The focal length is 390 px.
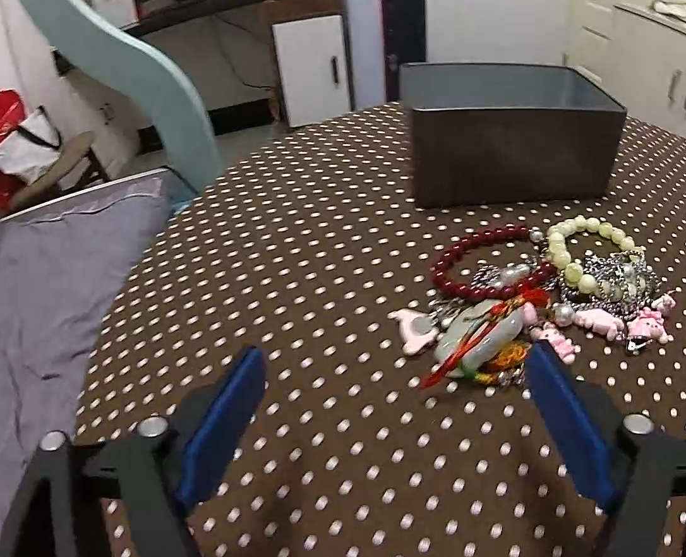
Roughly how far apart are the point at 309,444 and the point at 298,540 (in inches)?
1.61

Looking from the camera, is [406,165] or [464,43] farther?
[464,43]

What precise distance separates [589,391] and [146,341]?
204mm

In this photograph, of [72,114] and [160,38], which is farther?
[160,38]

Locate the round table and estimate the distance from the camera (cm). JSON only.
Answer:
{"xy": [330, 245], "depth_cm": 22.7}

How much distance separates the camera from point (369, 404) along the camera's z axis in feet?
0.52

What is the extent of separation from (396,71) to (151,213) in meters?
1.28

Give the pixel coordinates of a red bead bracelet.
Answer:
(479,257)

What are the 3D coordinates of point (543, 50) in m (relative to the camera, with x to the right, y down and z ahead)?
(1.201, -1.400, 1.875)

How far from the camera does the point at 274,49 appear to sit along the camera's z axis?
1.31 metres

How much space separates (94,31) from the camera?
487 mm

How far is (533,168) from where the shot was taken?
0.700 feet

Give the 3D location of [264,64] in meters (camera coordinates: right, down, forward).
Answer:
(-0.459, -1.137, 1.864)

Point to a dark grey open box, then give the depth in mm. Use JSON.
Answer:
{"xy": [511, 141], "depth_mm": 201}

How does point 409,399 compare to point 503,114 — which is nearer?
point 409,399

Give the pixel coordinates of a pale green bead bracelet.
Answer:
[590,251]

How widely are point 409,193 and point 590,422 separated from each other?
20.5 centimetres

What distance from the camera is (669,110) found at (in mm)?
761

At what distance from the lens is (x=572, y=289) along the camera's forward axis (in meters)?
0.17

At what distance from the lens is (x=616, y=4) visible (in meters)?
0.81

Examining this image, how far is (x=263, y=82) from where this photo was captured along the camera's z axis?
1.94 meters
